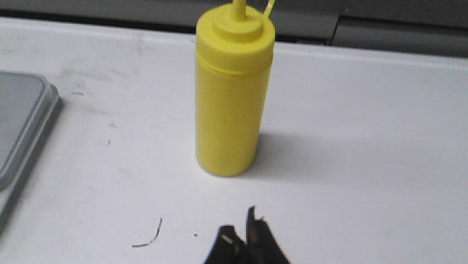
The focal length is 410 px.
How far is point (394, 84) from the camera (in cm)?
52.6
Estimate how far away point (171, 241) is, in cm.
36.6
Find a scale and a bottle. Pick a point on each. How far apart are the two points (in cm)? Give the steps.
Scale: pixel (16, 105), depth ≈ 40.3 cm
Bottle: pixel (236, 35), depth ≈ 29.0 cm
Difference in the image plane ≈ 22.0 cm
Depth difference = 40.3 - 29.0 = 11.3 cm
Distance = √(difference in the image plane² + depth difference²) = √(22.0² + 11.3²) = 24.7 cm
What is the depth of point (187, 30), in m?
0.57
